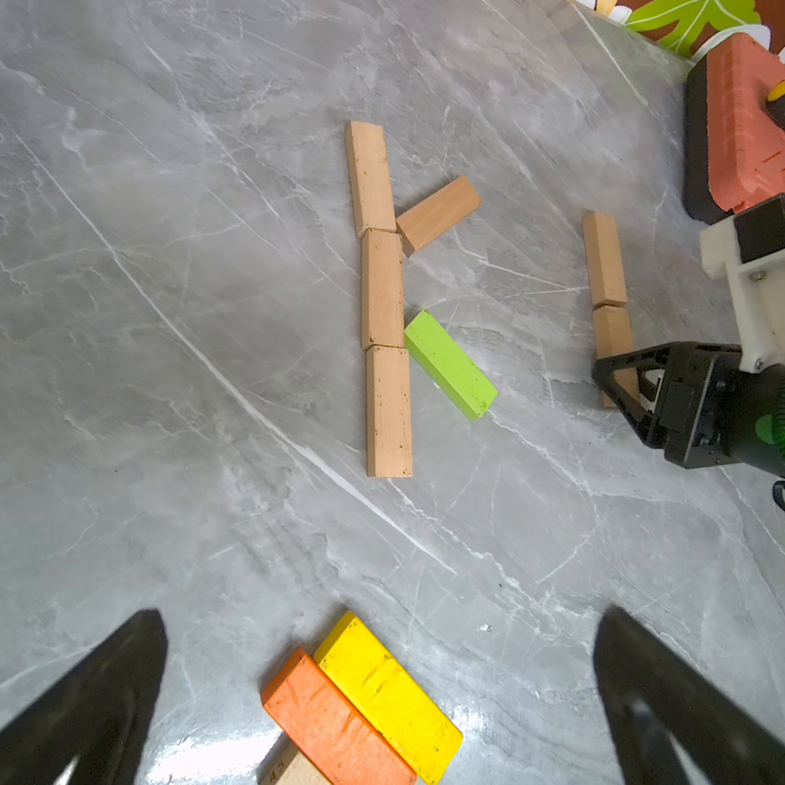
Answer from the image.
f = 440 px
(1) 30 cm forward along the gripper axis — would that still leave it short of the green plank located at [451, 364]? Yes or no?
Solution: No.
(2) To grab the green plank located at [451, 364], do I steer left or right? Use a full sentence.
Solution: The side of the gripper that the green plank located at [451, 364] is on is the right.
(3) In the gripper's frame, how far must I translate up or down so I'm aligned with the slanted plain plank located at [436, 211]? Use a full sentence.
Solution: For the arm to point straight at the slanted plain plank located at [436, 211], its up/down shift in the end effector's frame is 5.0 cm up.
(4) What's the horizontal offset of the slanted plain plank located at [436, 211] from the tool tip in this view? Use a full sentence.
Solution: Measured sideways from the fingers, the position of the slanted plain plank located at [436, 211] is 4.4 cm to the right.
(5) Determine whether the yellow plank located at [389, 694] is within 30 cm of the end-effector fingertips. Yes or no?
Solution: Yes.
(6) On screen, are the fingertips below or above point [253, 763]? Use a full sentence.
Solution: In the picture, the fingertips are above point [253, 763].
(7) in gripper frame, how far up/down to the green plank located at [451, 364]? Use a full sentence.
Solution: The up/down move of the end effector in its own frame that lines it up with the green plank located at [451, 364] is 3.2 cm down.
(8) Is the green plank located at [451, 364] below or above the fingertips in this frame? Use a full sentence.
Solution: In the frame, the green plank located at [451, 364] is above the fingertips.
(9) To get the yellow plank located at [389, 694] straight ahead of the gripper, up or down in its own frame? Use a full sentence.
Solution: For pointing at the yellow plank located at [389, 694], the required vertical shift in the gripper's frame is down.
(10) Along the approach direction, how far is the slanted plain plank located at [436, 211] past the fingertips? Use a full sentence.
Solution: The forward distance from the fingertips along the gripper's axis to the slanted plain plank located at [436, 211] is 27.2 cm.
